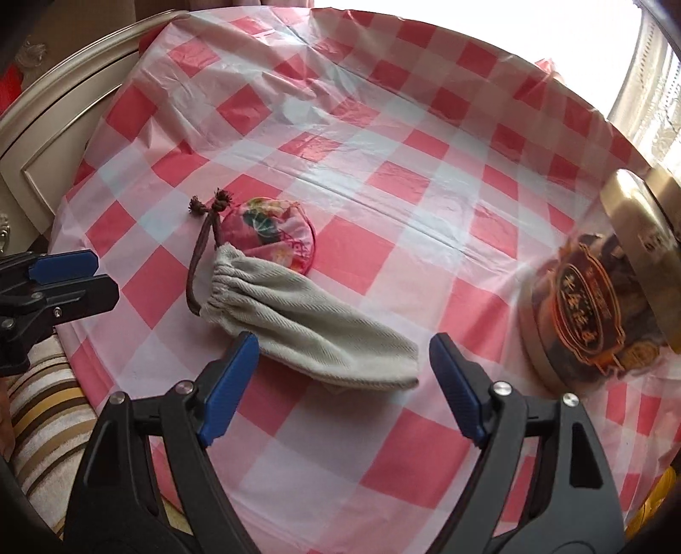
Q1. What's the range from the camera to the round pink floral pouch? Round it.
A1. 17cm

Q2. What's the depth of the grey drawstring pouch located at (x=307, y=324) in this frame? Round it.
A2. 14cm

Q3. The surface at (x=181, y=353) or the surface at (x=512, y=144): which one is nearer the camera?
A3. The surface at (x=181, y=353)

Q4. From the camera's point of view, is the surface at (x=261, y=263) or the surface at (x=389, y=171) farther away?
A4. The surface at (x=389, y=171)

